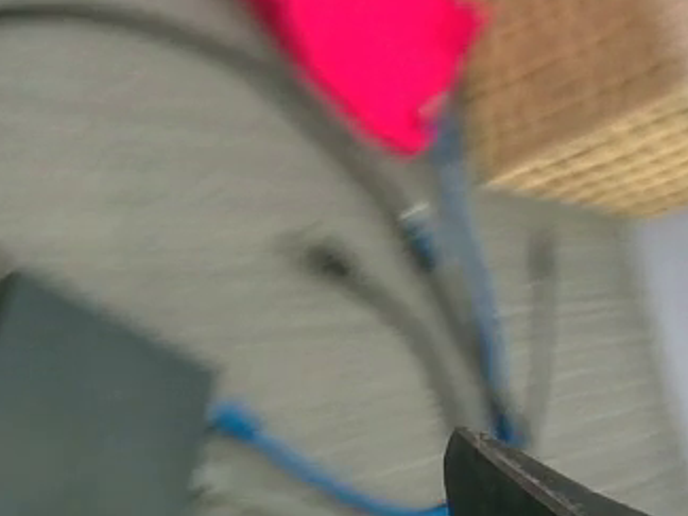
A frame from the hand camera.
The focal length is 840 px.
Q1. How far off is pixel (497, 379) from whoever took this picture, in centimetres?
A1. 54.9 cm

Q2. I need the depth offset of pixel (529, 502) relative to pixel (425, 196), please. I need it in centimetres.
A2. -44.6 cm

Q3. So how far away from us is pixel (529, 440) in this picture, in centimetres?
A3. 55.9 cm

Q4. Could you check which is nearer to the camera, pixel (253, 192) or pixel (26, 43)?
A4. pixel (26, 43)

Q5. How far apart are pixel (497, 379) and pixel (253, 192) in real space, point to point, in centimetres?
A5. 21.3 cm

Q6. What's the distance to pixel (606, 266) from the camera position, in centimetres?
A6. 71.5 cm

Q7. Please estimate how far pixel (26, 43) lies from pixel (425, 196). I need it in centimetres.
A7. 27.6 cm

